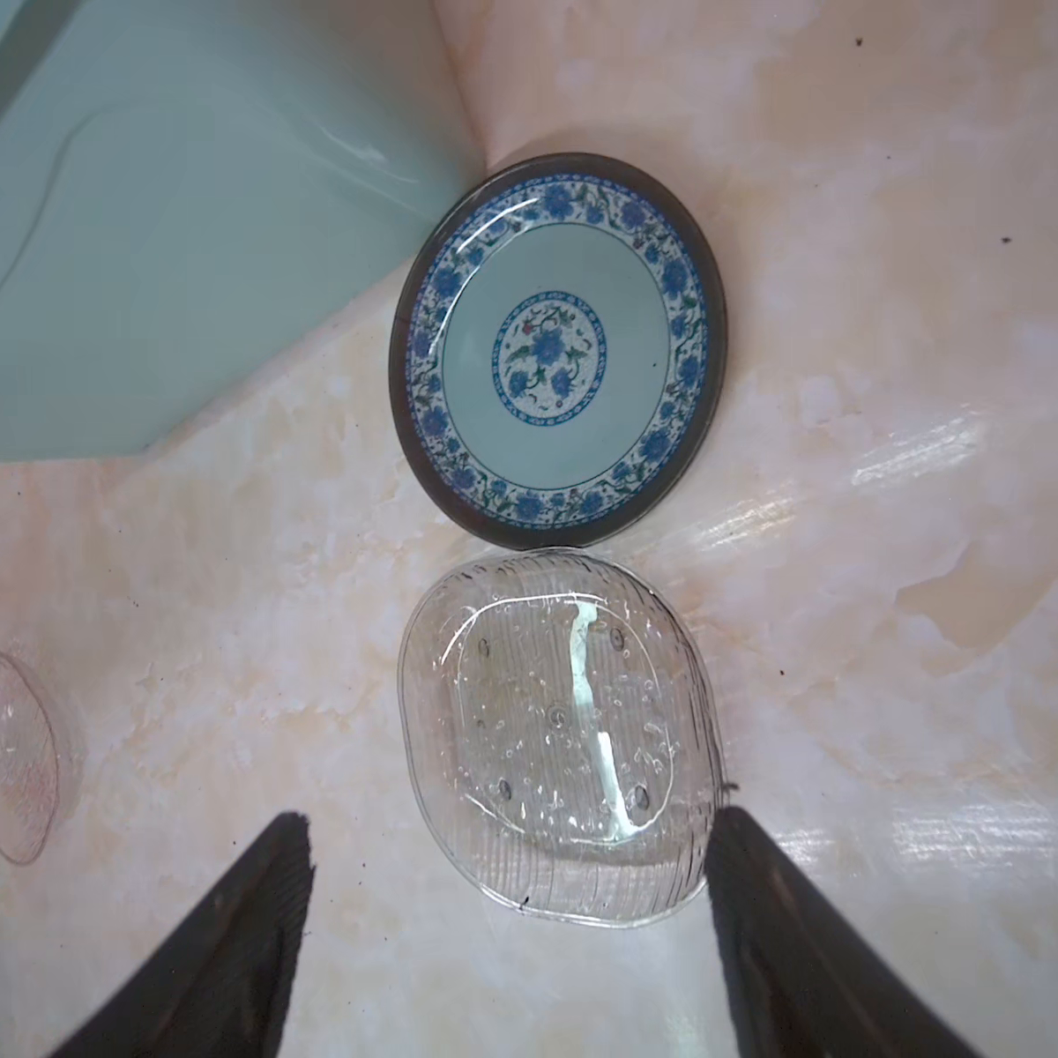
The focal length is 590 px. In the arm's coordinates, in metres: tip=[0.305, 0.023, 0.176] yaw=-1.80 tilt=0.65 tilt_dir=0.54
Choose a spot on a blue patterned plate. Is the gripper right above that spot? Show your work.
Blue patterned plate: pixel (559, 332)
Where the gripper would land: (685, 637)
Error right in the picture ≈ -0.053 m
Error up in the picture ≈ 0.118 m
Picture right, in the arm's axes = (cos(yaw), sin(yaw)) = (cos(-1.80), sin(-1.80)) = (-0.227, -0.974)
Picture up, in the arm's axes = (-sin(yaw), cos(yaw)) = (0.974, -0.227)
Move = error right × picture right + error up × picture up = -0.053 × (-0.227, -0.974) + 0.118 × (0.974, -0.227) = (0.127, 0.025) m
Target = tip + move = (0.305, 0.023) + (0.127, 0.025) = (0.432, 0.048) m
Length of the move = √(0.127² + 0.025²) = 0.129 m
Lined up (within 0.02 m)? 0.129 ≥ 0.02, so no
